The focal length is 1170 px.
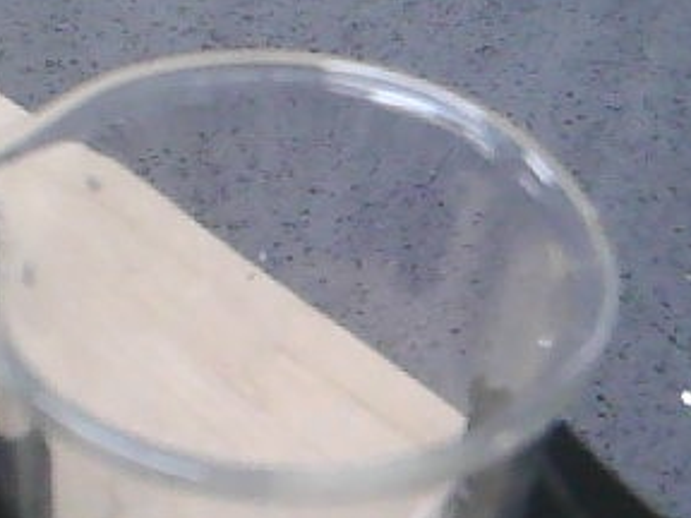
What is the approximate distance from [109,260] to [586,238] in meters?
0.042

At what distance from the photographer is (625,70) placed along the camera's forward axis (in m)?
0.439

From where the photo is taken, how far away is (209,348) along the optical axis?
118mm

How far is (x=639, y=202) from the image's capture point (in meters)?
0.383

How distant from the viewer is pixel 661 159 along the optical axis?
40.1cm

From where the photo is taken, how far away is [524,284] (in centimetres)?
10.8

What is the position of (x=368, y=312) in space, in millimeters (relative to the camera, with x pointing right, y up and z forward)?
(2, -6, 124)

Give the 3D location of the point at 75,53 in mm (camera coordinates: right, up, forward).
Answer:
(-92, 70, 393)

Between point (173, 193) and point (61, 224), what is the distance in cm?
2.0

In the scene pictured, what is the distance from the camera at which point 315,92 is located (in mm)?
111

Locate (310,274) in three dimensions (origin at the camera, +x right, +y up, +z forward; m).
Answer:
(-0.004, -0.002, 0.123)

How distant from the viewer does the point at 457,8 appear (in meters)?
0.453

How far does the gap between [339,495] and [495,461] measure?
35 mm

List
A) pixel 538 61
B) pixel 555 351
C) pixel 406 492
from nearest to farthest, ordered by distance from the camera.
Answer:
1. pixel 406 492
2. pixel 555 351
3. pixel 538 61

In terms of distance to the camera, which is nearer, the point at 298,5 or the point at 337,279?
the point at 337,279

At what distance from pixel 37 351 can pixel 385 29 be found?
352 mm

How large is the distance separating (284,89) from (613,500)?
0.046 m

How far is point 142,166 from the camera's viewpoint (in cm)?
11.2

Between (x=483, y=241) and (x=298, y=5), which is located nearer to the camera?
(x=483, y=241)

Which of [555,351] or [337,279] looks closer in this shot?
[555,351]

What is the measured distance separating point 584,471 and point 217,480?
0.128 ft

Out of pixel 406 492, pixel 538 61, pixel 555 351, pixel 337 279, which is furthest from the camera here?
pixel 538 61

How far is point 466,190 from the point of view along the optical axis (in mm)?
113
